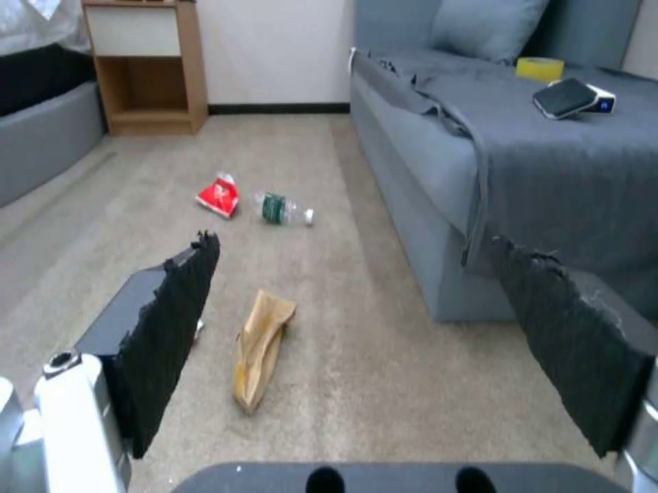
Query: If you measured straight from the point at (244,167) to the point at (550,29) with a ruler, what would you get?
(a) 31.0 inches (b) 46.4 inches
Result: (b)
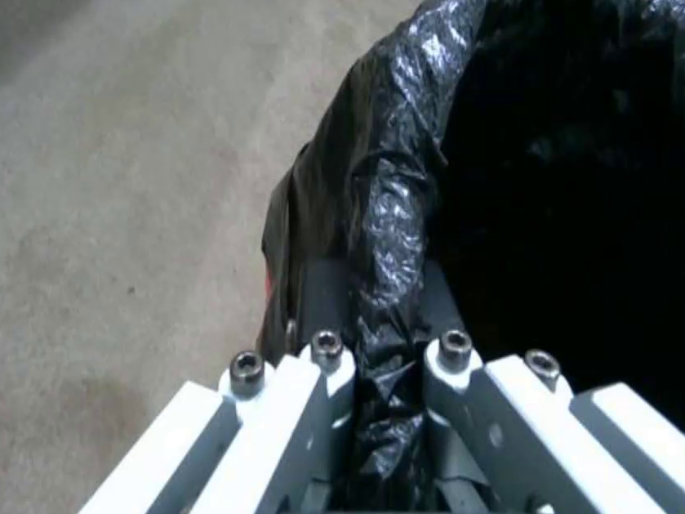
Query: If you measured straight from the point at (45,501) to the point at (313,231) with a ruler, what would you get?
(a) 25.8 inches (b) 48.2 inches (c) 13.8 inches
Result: (c)
